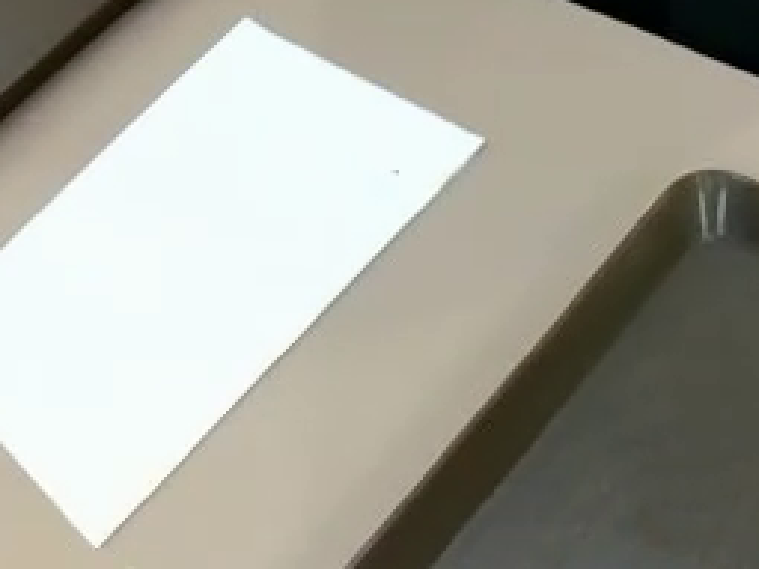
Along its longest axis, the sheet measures 0.295 m.
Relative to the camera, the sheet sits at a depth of 0.582 m.
